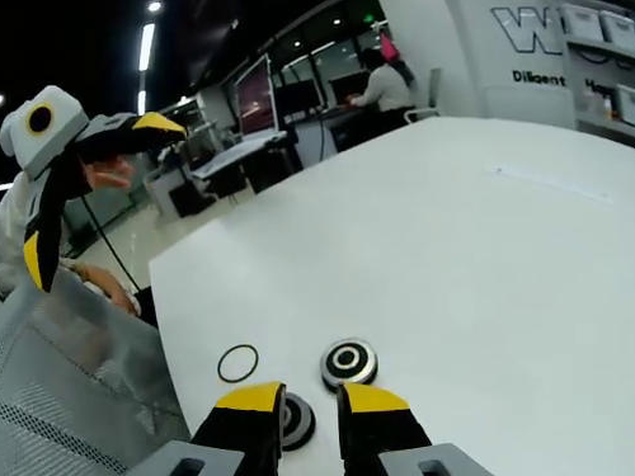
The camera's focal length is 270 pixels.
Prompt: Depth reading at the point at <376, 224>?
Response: Roughly 14.4 inches.

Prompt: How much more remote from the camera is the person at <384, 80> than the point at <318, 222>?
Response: Roughly 55.5 inches.

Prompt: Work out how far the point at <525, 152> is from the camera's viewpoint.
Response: Roughly 17.9 inches.

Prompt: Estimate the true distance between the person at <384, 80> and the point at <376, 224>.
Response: Roughly 77.5 inches.

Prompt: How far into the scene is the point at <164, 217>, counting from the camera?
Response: Roughly 146.5 inches.

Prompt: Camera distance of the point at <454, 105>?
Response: Roughly 75.7 inches.

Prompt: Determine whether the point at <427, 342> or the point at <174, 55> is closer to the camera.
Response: The point at <427, 342>.

